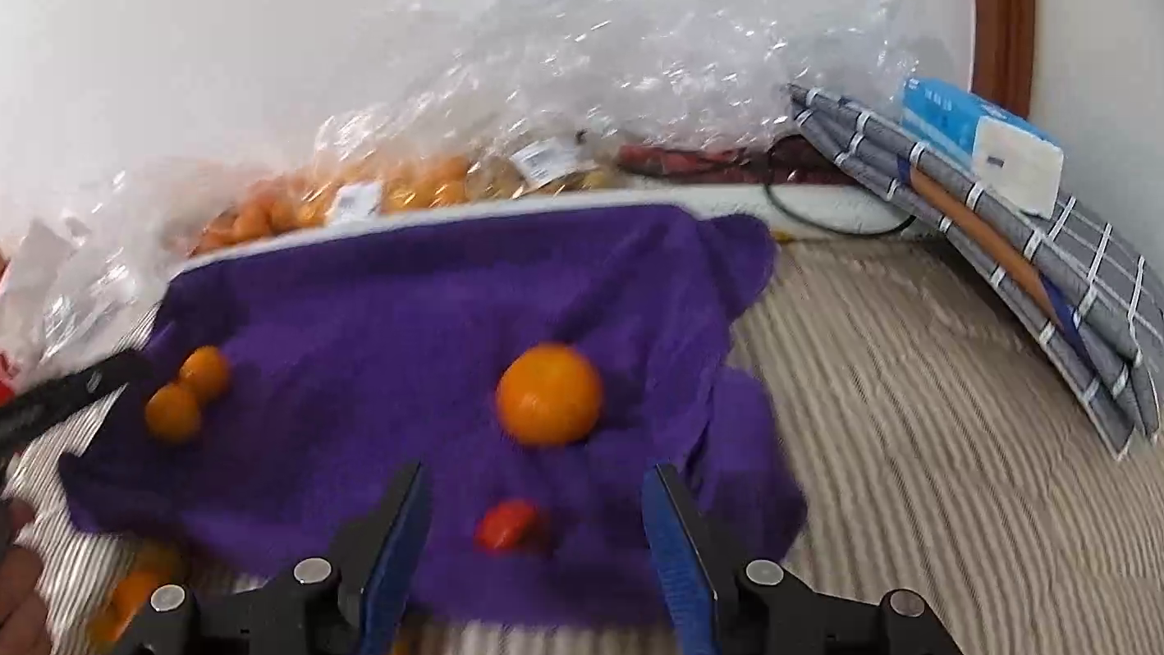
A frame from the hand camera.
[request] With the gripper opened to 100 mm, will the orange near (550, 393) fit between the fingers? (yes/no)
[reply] Yes.
